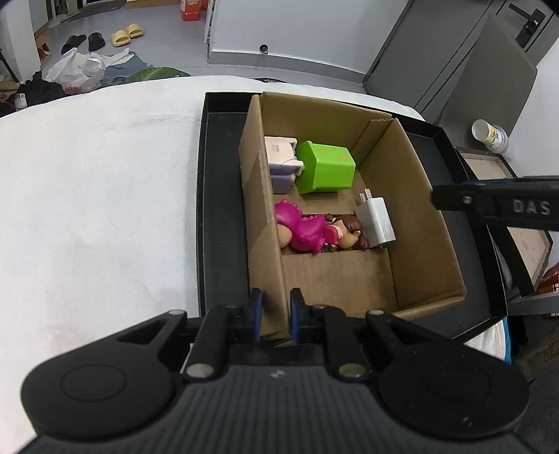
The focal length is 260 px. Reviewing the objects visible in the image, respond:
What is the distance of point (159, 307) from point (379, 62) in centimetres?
161.9

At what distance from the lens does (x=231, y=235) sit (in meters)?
0.255

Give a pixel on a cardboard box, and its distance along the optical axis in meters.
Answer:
(412, 224), 0.231 meters

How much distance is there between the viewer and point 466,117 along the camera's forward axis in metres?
0.516

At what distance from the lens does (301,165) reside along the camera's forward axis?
0.804 feet

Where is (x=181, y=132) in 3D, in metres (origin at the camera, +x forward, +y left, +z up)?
(0.297, 0.120, 0.125)

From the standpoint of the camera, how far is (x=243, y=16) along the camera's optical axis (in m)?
0.930

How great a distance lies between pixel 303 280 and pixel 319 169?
10.9 cm

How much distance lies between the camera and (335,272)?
0.248 metres

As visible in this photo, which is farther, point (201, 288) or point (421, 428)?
point (201, 288)

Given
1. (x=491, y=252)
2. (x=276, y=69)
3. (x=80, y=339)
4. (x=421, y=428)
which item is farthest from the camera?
(x=276, y=69)

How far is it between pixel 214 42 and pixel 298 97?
1.212 metres

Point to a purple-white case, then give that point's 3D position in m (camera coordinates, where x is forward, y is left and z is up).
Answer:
(280, 168), at (0.243, -0.004, 0.060)

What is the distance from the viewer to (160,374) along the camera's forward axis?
5.1 centimetres

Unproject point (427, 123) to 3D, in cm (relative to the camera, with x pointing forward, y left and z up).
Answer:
(38.6, -27.5, 19.5)

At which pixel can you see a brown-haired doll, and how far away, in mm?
(349, 234), 248 mm

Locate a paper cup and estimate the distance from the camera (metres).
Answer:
(489, 134), 0.484 metres

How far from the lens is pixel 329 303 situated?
0.772 ft

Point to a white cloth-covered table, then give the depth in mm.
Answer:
[98, 196], 237 mm

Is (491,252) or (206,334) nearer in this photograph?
(206,334)

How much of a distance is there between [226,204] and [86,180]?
175mm

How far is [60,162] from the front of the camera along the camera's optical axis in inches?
9.37

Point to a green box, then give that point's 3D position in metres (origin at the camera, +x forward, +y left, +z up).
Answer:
[325,168], at (0.250, -0.049, 0.062)
